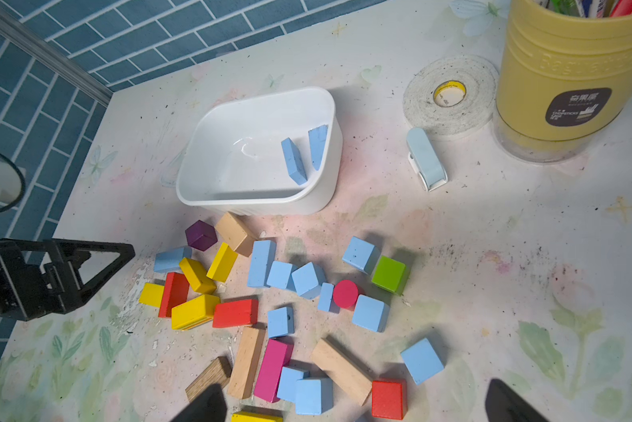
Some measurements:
In the image, the bare-wood block at [330, 360] is, relative to the white tub at [231, 177], on the right.
Horizontally, the gripper falls on this side of the blue cube at [423, 363] in the photo: left
Vertical direction of the white tub at [231, 177] from the blue cube at [423, 363] in the frame: up
the blue cube at [423, 363] is the destination; in depth from the camera, the white tub at [231, 177] goes closer
toward the bare-wood block at [330, 360], the camera-relative depth direction for the white tub at [231, 177]: closer
